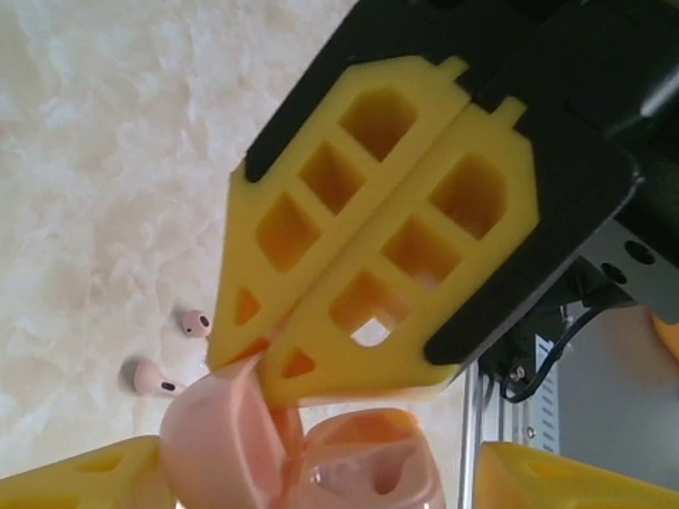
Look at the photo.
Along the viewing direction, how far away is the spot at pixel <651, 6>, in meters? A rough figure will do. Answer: It's 0.08m away.
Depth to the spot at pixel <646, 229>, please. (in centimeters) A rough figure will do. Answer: Estimated at 11cm.
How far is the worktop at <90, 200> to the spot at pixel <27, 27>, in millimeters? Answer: Around 98mm, point to point.
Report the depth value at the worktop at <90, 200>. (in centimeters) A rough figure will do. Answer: 28cm or so.
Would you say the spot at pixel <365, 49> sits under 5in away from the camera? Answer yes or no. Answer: yes
